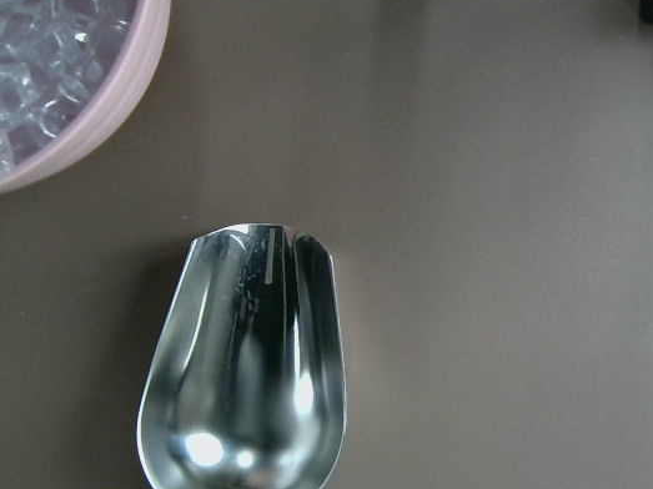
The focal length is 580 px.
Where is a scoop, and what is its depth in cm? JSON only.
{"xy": [242, 412], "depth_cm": 29.0}
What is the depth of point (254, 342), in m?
0.293
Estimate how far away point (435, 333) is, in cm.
32.3
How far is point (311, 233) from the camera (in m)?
0.314
